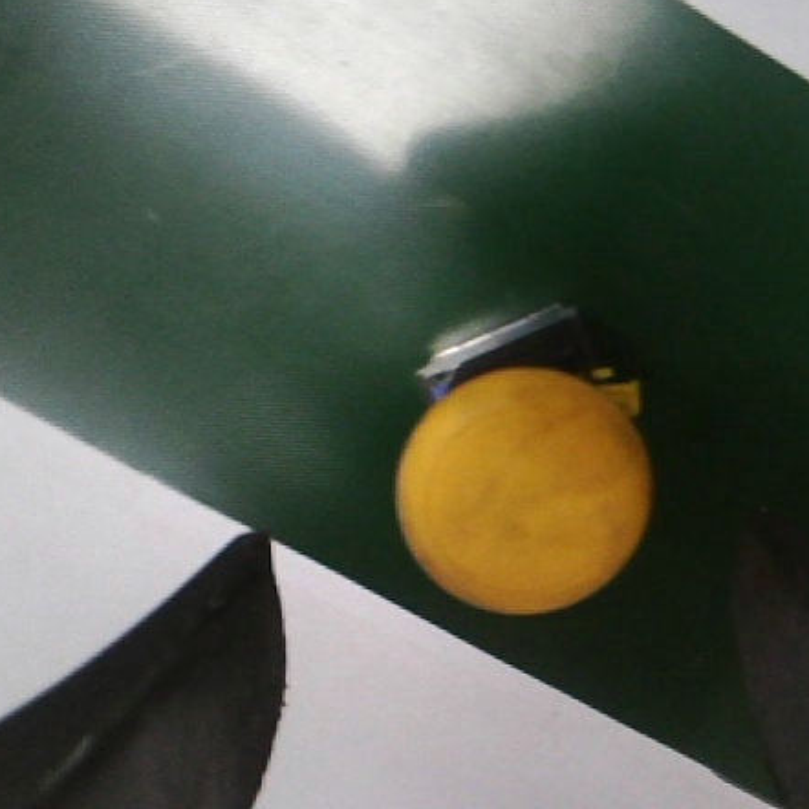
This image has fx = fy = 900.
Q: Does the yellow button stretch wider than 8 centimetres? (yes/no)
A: no
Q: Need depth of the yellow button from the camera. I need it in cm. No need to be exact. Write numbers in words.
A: fifteen centimetres
